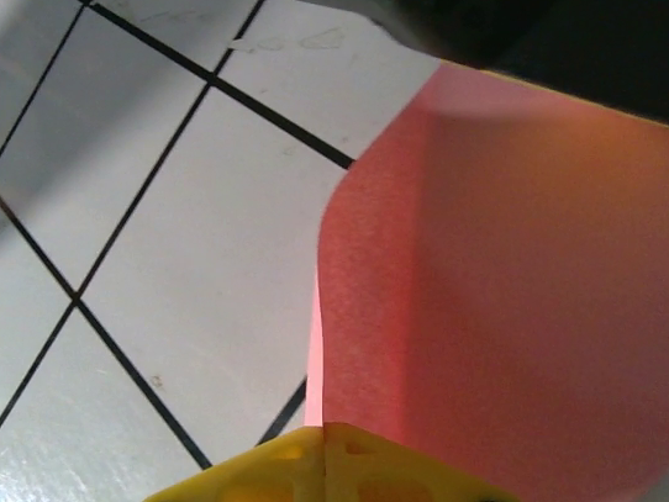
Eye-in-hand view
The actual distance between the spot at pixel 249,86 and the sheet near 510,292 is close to four inches.
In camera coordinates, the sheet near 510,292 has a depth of four inches.
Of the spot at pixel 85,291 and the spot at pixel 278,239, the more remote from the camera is the spot at pixel 85,291.
